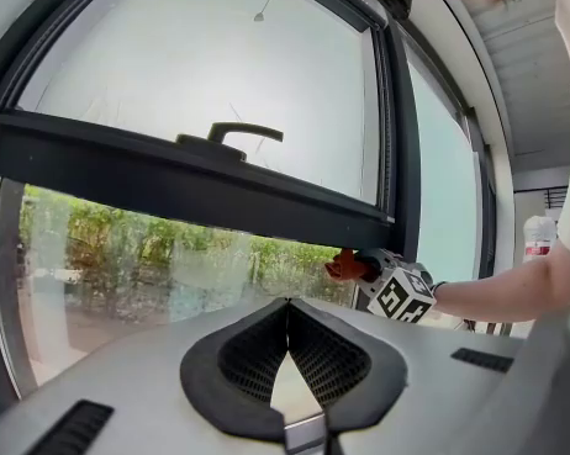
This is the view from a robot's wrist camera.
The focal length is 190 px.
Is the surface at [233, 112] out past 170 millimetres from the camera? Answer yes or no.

yes

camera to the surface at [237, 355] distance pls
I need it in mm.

72 millimetres from the camera.

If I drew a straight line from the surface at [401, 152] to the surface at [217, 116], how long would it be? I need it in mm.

It's about 475 millimetres.

